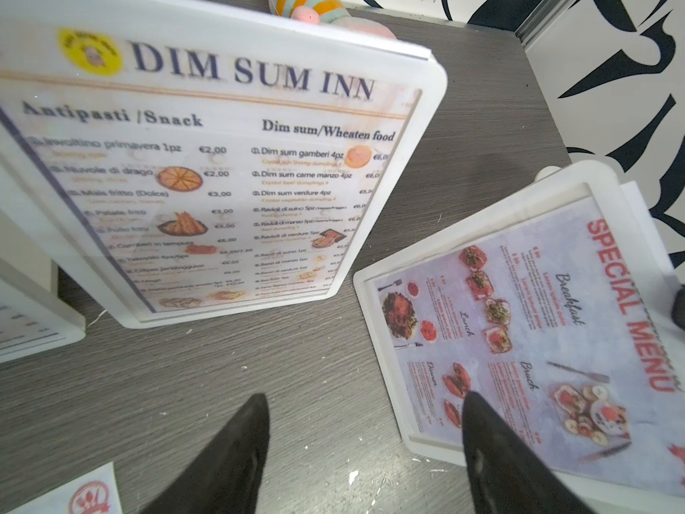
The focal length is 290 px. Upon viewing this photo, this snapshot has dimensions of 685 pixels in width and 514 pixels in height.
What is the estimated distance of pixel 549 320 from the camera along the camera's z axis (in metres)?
0.160

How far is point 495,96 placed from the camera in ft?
1.517

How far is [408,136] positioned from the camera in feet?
0.454

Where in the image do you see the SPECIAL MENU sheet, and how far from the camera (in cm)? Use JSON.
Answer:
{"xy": [541, 338], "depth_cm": 16.5}

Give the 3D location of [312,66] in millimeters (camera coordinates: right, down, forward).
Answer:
(-11, -64, 102)

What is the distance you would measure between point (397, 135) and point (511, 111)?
0.457 meters

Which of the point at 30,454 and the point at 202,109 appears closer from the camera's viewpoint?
the point at 202,109

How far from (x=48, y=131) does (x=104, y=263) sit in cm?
8.0

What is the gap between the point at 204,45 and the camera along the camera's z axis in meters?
0.090

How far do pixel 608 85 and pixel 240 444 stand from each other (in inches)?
28.40

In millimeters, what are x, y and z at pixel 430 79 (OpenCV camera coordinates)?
(37, -70, 116)

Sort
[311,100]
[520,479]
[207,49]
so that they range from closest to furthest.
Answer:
[520,479] < [207,49] < [311,100]

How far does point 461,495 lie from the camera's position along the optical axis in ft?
0.929

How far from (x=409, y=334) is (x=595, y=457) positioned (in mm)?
131

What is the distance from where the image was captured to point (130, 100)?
3.85 inches

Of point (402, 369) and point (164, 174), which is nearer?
point (164, 174)

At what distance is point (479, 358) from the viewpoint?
0.652 feet

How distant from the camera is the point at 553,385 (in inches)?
6.46
